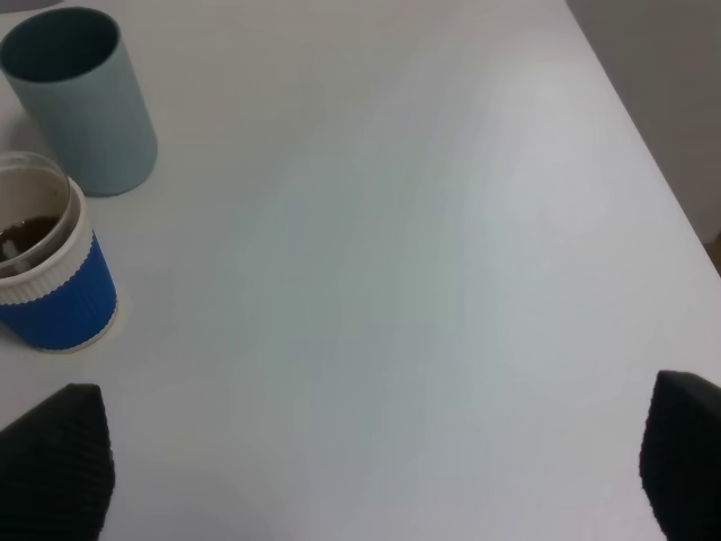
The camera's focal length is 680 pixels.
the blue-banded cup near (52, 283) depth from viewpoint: 329 mm
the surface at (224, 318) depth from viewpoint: 395 mm
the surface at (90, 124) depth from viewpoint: 403 mm
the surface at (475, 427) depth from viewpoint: 349 mm
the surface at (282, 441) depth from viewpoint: 348 mm
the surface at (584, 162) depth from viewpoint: 464 mm
